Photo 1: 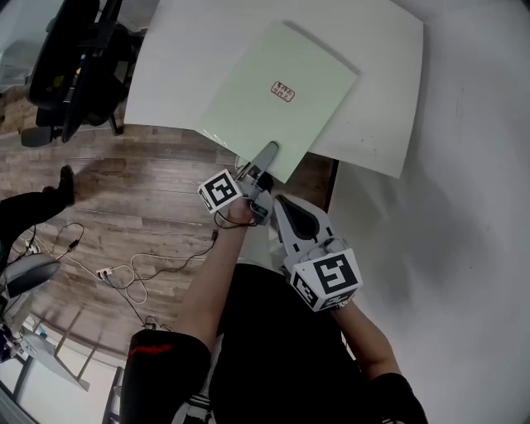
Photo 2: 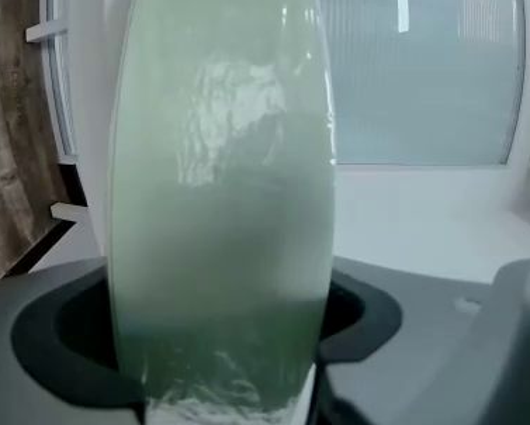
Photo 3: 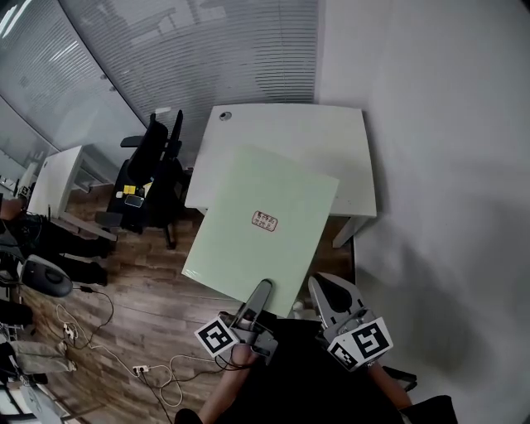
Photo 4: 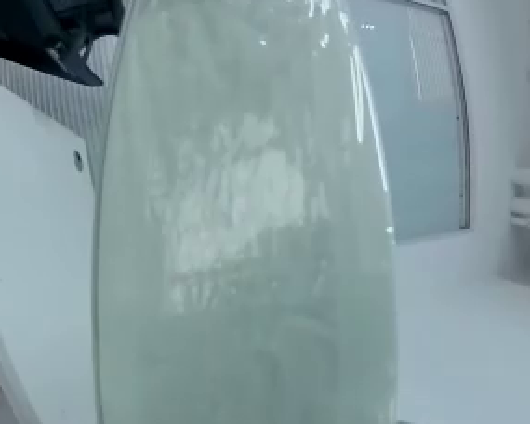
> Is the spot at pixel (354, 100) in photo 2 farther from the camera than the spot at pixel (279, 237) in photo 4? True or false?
true
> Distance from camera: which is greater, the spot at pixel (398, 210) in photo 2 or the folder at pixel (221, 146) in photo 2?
spot at pixel (398, 210) in photo 2
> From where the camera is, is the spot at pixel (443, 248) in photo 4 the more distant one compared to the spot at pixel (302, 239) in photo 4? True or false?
true
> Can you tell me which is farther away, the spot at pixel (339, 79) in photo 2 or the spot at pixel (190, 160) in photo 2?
spot at pixel (339, 79) in photo 2
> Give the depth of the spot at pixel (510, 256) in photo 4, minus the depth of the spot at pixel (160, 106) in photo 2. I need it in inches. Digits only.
54.4
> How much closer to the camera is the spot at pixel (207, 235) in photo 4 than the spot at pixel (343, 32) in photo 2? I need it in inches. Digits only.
18.5
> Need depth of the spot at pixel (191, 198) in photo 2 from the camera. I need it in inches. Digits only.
2.1
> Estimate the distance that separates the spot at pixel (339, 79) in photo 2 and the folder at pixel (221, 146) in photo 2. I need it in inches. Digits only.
29.6
